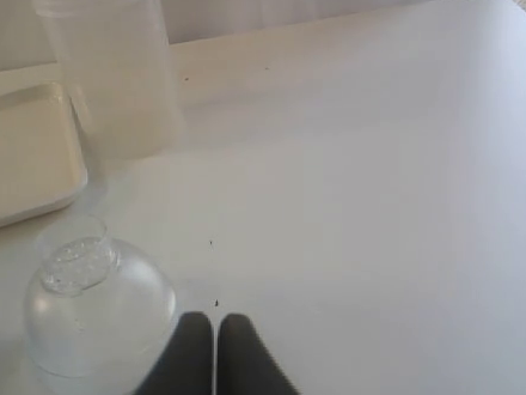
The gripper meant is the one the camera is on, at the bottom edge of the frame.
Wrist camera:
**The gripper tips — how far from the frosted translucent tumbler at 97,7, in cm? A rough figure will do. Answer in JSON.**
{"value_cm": 37}

